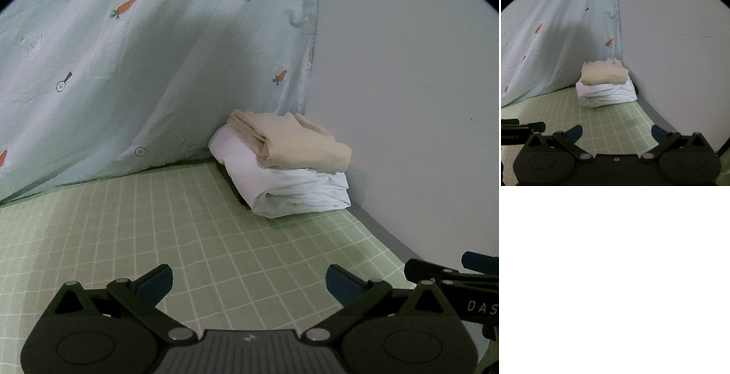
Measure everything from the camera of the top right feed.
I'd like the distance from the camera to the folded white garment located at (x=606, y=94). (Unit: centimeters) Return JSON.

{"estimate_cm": 40.9}

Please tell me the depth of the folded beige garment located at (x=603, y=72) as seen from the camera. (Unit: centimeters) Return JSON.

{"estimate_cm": 40.8}

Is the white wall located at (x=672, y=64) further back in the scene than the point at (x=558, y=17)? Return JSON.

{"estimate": false}

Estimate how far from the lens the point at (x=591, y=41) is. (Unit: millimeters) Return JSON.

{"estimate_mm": 538}

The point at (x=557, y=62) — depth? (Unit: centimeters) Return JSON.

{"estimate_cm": 53.3}

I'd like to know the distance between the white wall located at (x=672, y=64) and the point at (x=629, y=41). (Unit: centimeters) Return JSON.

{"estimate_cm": 30.8}

